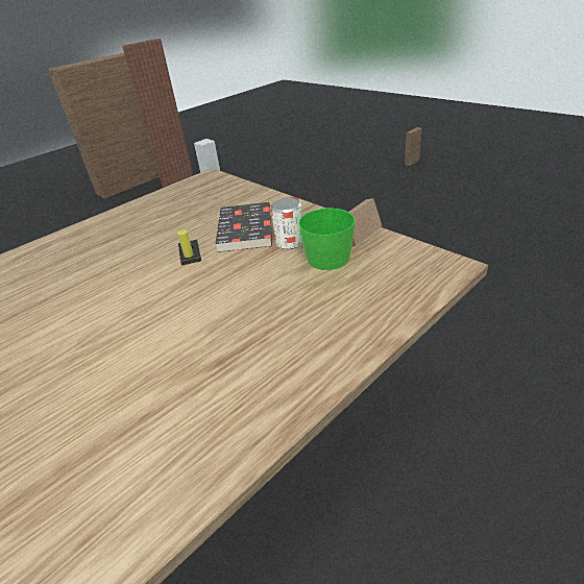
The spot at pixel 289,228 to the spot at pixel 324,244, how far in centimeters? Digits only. 14.0
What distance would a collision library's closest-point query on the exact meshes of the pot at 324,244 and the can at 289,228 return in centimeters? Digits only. 2.7
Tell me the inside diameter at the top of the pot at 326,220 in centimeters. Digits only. 12.4
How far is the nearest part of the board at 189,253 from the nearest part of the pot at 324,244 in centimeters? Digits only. 26.2
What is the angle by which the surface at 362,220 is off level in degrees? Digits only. 69
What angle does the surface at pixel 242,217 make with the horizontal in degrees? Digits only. 0
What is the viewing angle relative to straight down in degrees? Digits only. 53
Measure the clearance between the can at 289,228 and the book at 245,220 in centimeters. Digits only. 0.9
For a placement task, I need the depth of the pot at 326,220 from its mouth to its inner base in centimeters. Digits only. 9.8
